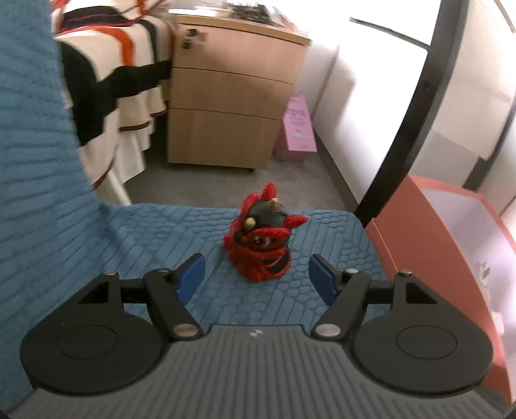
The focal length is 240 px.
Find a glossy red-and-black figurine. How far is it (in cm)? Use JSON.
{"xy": [257, 238], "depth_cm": 20.2}
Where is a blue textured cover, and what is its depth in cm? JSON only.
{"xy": [60, 238], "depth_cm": 16.3}
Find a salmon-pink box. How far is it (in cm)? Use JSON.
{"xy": [296, 141], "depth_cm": 106.7}
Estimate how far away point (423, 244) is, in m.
0.231
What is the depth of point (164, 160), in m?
0.934
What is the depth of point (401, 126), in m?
0.271
